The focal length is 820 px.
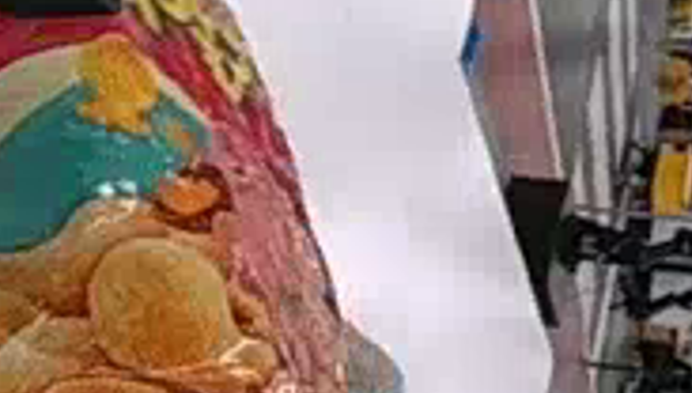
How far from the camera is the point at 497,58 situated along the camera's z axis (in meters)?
3.65

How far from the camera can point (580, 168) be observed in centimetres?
615.5

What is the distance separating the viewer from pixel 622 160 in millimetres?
8603

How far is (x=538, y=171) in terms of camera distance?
4.75 m

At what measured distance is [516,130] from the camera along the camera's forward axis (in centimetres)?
410.0

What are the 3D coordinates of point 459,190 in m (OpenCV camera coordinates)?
(0.133, -0.006, 0.944)

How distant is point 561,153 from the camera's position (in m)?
5.32

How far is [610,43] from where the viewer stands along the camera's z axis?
6.75 m

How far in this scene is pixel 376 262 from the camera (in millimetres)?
725

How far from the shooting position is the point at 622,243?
11.786 feet
